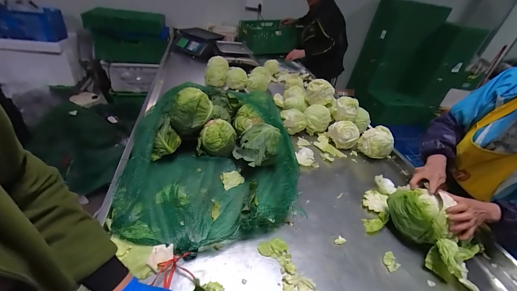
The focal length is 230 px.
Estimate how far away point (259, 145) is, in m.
0.771
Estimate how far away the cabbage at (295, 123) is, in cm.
108.0
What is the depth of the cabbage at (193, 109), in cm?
83.1
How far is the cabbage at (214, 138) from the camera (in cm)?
87.1
